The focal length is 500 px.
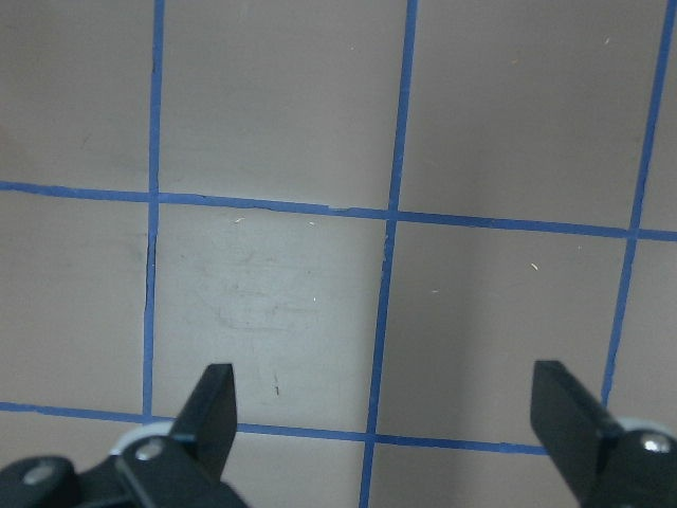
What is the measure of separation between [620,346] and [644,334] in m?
0.03

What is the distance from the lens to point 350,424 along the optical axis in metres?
0.52

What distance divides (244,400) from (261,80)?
1.061ft

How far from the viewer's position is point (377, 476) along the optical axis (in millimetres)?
529

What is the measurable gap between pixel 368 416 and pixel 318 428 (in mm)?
54

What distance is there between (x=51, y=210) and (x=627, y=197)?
0.57 m

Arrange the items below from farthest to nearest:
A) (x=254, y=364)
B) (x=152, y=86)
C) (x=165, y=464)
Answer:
1. (x=254, y=364)
2. (x=152, y=86)
3. (x=165, y=464)

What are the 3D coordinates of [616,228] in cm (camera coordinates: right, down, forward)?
(26.6, -2.4, 48.8)

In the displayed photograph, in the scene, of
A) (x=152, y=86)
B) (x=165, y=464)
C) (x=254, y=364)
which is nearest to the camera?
(x=165, y=464)

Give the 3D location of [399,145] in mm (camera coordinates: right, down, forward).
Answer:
(50, -103, 479)

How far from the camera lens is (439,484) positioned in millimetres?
530

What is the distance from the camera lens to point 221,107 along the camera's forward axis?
47.6cm

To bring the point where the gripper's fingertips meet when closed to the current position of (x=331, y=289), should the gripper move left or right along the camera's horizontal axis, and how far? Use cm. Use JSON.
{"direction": "left", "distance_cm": 2.7}

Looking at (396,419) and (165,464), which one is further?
(396,419)

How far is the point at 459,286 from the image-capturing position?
49.8 cm

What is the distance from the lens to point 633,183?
482 mm

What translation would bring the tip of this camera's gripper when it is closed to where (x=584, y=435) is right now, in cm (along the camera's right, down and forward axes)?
(4.3, 0.3, -4.7)

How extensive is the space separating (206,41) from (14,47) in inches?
7.32

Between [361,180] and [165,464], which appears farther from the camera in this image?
[361,180]

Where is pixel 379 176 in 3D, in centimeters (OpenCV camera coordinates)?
(3.1, -7.4, 48.4)

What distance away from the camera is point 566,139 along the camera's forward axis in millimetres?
476

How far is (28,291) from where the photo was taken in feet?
1.66

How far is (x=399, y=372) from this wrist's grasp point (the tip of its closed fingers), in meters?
0.37

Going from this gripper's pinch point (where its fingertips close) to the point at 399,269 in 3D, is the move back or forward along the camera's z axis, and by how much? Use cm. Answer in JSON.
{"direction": "forward", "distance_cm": 33.7}

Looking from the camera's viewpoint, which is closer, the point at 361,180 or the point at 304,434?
the point at 361,180

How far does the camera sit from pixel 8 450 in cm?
53.1

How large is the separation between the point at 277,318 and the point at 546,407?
0.39m
